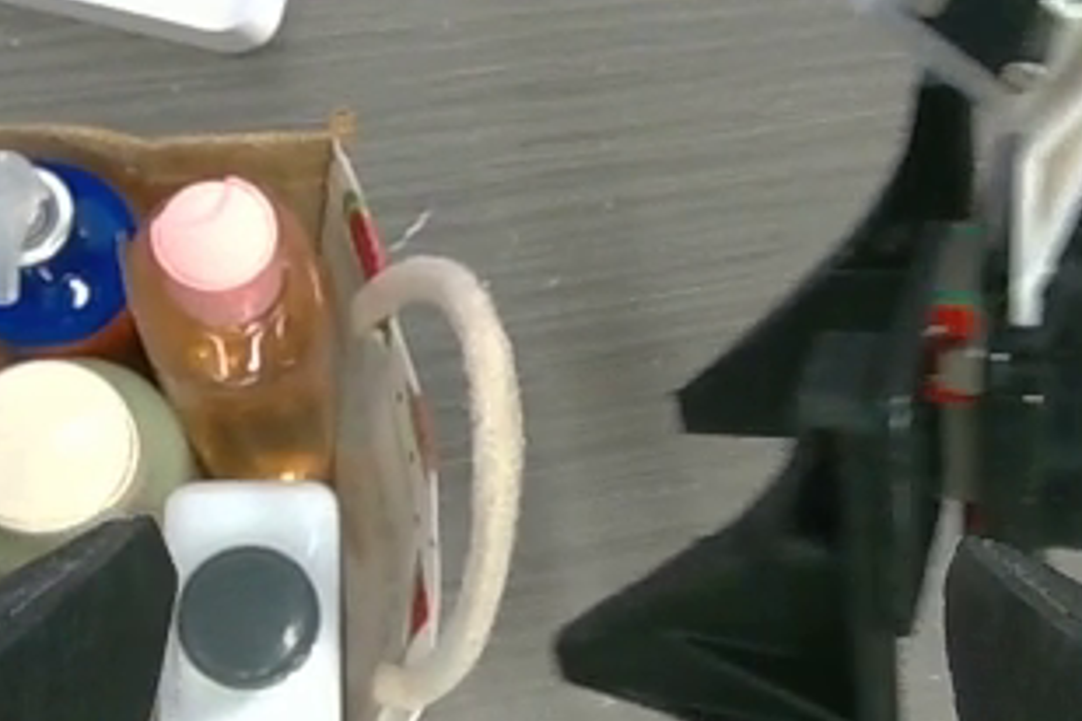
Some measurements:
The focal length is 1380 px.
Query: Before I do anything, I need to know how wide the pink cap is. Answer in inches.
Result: 1.2 inches.
